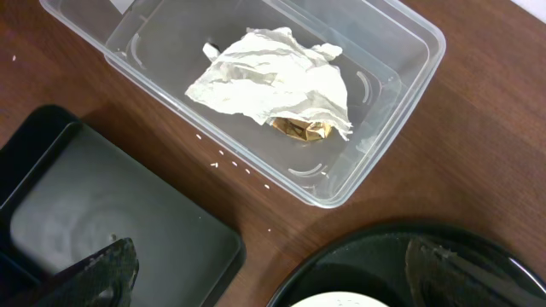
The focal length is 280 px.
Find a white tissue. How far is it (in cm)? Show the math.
Location: (271, 79)
Edges: (211, 64), (345, 88)
Size in pixels = sqrt((345 - 211)**2 + (88 - 64)**2) = 136 px
Real size ~ 14.7 cm
Distance from the camera = focal length * real size / size in pixels = 280 * 14.7 / 136 = 30.3 cm
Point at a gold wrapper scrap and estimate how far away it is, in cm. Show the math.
Location: (305, 131)
Edges: (273, 126), (328, 134)
Size in pixels = sqrt((328 - 273)**2 + (134 - 126)**2) = 56 px
Real size ~ 6.0 cm
Distance from the camera = focal length * real size / size in pixels = 280 * 6.0 / 56 = 30.0 cm
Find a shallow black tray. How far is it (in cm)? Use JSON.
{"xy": [357, 265], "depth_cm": 31.1}
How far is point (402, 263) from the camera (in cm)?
31.2
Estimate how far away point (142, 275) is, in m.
0.308
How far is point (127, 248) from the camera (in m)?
0.091
